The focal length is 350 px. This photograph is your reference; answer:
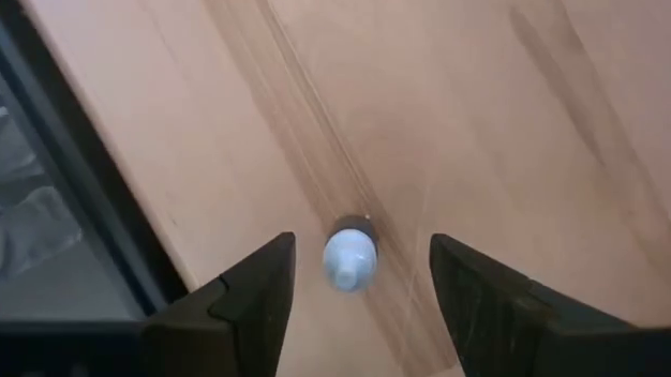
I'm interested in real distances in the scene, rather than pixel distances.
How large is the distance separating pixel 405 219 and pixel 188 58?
4.32 inches

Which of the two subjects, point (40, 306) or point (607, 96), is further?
point (40, 306)

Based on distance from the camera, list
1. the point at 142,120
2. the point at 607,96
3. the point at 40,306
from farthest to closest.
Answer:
the point at 40,306
the point at 142,120
the point at 607,96

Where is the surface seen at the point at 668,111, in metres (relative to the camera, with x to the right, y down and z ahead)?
(0.117, -0.027, 0.120)

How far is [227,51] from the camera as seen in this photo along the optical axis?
13.9 centimetres

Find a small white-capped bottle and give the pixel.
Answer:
(348, 254)

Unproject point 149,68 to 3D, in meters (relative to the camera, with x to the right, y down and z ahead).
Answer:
(-0.078, -0.051, 0.144)

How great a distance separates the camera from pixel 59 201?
0.510 ft

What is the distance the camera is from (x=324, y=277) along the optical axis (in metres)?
0.141

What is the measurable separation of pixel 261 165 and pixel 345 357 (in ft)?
0.282

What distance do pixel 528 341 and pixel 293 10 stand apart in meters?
0.131

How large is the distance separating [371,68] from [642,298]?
132 millimetres

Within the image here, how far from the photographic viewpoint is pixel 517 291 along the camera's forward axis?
68 millimetres

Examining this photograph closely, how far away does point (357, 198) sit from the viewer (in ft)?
0.449

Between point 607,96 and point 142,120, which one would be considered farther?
point 142,120

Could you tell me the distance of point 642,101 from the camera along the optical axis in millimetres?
121

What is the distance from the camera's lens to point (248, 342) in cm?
6.1

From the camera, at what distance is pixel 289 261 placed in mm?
88
